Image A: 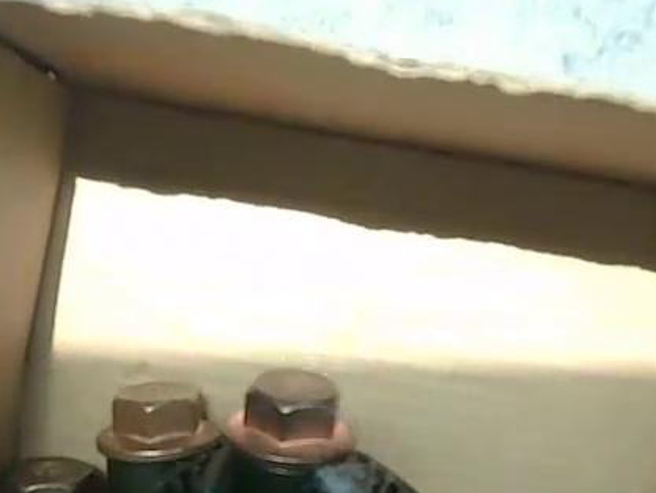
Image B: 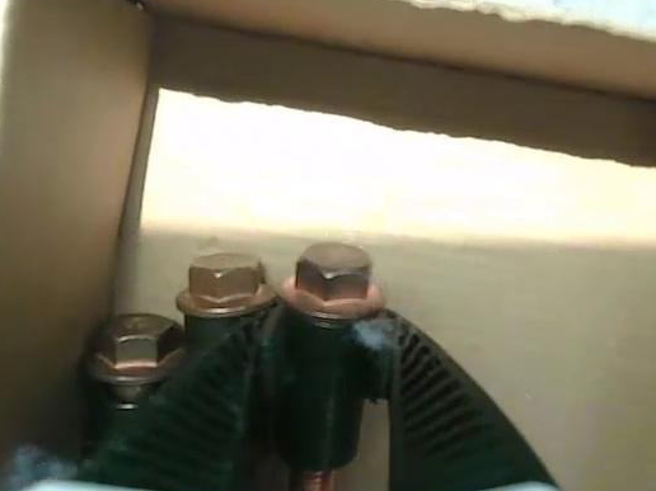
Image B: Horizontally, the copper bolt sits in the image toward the left.
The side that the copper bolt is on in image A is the left.
